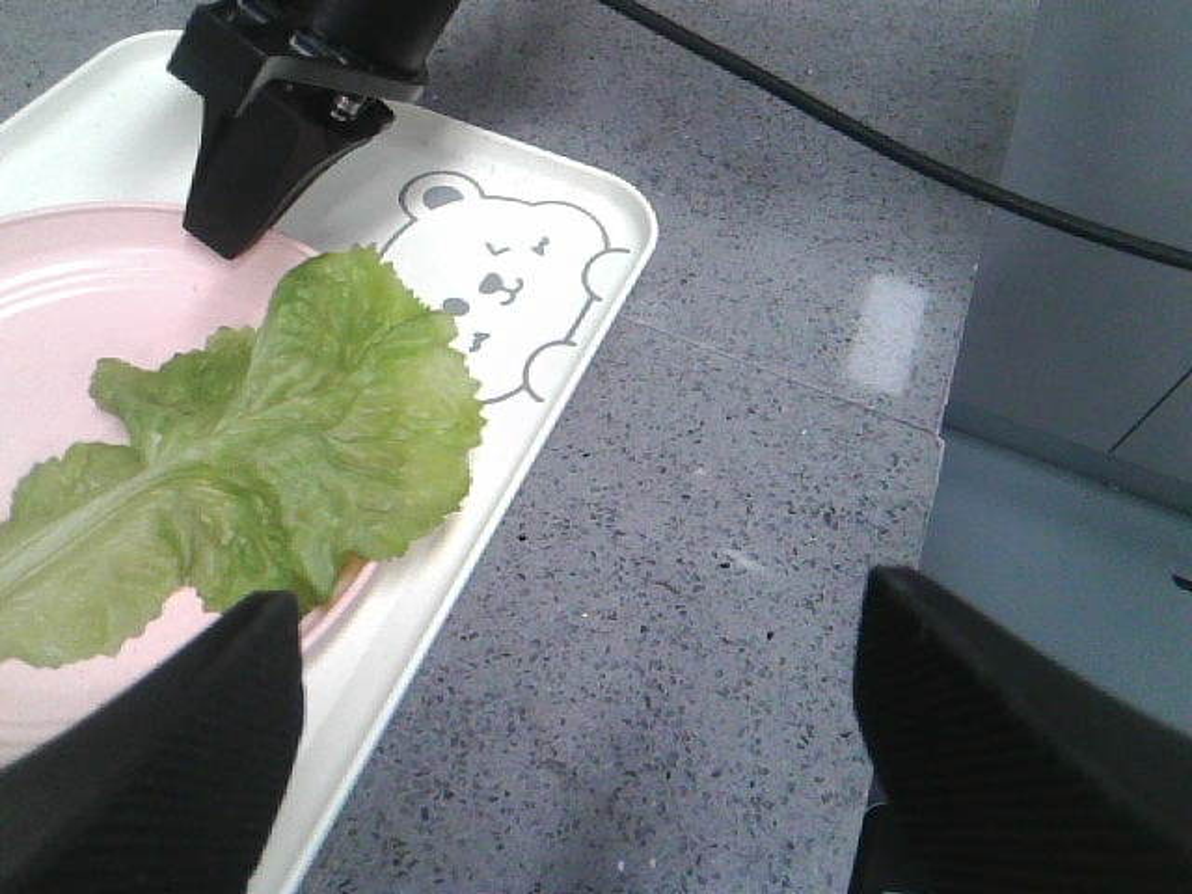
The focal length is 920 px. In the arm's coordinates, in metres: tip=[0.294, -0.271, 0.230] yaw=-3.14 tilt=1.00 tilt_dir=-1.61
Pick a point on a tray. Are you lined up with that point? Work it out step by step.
Tray: at (514, 237)
Going straight down, the gripper lands at: (518, 863)
Gap right in the image ≈ -0.010 m
Gap up in the image ≈ 0.233 m
Image right, in the arm's axes = (cos(yaw), sin(yaw)) = (cos(-3.14), sin(-3.14)) = (-1.000, -0.002)
Image up, in the arm's axes = (-sin(yaw), cos(yaw)) = (0.002, -1.000)
Move = gap right × image right + gap up × image up = -0.010 × (-1.000, -0.002) + 0.233 × (0.002, -1.000) = (0.010, -0.233) m
New position = tip + move = (0.294, -0.271) + (0.010, -0.233) = (0.304, -0.504) m
Length of the move = √(0.010² + (-0.233)²) = 0.233 m
Lined up (within 0.02 m)? 0.233 ≥ 0.02, so no
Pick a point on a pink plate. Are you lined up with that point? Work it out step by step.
Pink plate: at (101, 280)
Going straight down, the gripper lands at: (518, 863)
Gap right in the image ≈ -0.165 m
Gap up in the image ≈ 0.200 m
Image right, in the arm's axes = (cos(yaw), sin(yaw)) = (cos(-3.14), sin(-3.14)) = (-1.000, -0.002)
Image up, in the arm's axes = (-sin(yaw), cos(yaw)) = (0.002, -1.000)
Move = gap right × image right + gap up × image up = -0.165 × (-1.000, -0.002) + 0.200 × (0.002, -1.000) = (0.165, -0.200) m
New position = tip + move = (0.294, -0.271) + (0.165, -0.200) = (0.459, -0.471) m
Length of the move = √(0.165² + (-0.200)²) = 0.259 m
Lined up (within 0.02 m)? 0.259 ≥ 0.02, so no
